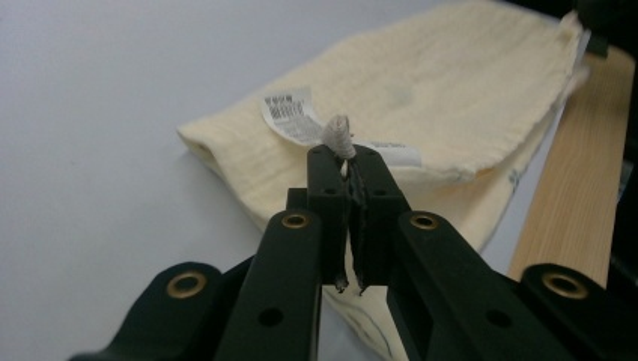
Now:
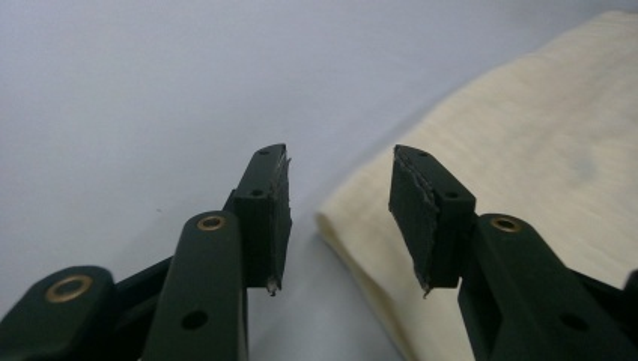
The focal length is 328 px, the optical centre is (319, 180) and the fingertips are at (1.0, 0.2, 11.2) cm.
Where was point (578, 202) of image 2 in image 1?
[395, 117]
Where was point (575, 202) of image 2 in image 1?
[393, 117]
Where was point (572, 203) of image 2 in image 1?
[390, 118]
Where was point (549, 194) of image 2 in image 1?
[373, 112]
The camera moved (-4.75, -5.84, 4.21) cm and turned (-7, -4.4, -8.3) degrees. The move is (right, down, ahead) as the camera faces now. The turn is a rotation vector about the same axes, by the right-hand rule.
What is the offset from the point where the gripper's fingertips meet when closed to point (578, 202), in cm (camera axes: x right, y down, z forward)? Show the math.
Match in image 1: (395, 117)
Lens distortion: small
With the camera's turn undone = (395, 117) rotated by (7, 4.4, 8.3) degrees = (437, 87)
Disparity in x = 437 - 578 = -141 px
Pixels from centre = 437 - 319 = 118 px
Depth = (focal length × move right - pixels from centre × move ahead) / disparity = (328 × (-4.75) - 118 × 4.21) / (-141) = (-1558 - 496.78) / (-141) = -2054.78 / (-141) = 14.6 cm
Right of the camera ≈ 11.7 cm
Down from the camera ≈ 1.0 cm
Offset = (right, down, depth) - fingertips = (11.7, 1.0, 14.6) - (1.0, 0.2, 11.2) = (10.7, 0.8, 3.4) cm
Is that point where the fingertips would close? no
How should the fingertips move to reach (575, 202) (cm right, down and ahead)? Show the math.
Match in image 1: (393, 117)
Lens distortion: small
With the camera's turn undone = (393, 117) rotated by (7, 4.4, 8.3) degrees = (434, 86)
Disparity in x = 434 - 575 = -141 px
Pixels from centre = 434 - 319 = 115 px
Depth = (focal length × move right - pixels from centre × move ahead) / disparity = (328 × (-4.75) - 115 × 4.21) / (-141) = (-1558 - 484.15) / (-141) = -2042.15 / (-141) = 14.5 cm
Right of the camera ≈ 11.5 cm
Down from the camera ≈ 1.0 cm
Offset = (right, down, depth) - fingertips = (11.5, 1.0, 14.5) - (1.0, 0.2, 11.2) = (10.5, 0.8, 3.3) cm
Is that point where the fingertips would close? no
